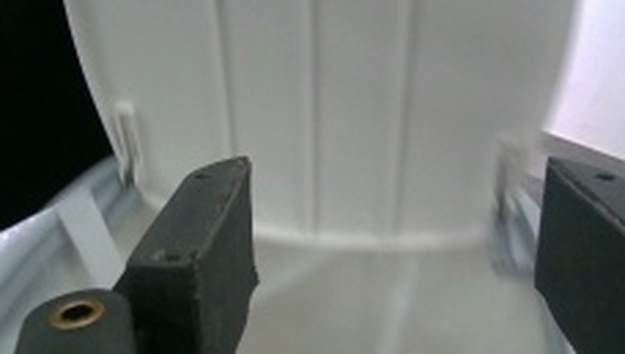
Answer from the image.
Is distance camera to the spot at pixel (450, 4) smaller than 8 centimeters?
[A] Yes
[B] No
B
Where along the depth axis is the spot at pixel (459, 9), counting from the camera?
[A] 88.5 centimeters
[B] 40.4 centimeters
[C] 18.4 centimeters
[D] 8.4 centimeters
C
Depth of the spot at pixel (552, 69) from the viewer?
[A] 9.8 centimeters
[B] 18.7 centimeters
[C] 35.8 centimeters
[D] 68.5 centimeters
B
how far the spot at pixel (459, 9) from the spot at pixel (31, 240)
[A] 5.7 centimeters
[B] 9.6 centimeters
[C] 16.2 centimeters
C
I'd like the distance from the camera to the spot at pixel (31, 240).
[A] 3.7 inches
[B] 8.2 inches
B
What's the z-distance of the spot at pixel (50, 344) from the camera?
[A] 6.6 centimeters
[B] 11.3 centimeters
A
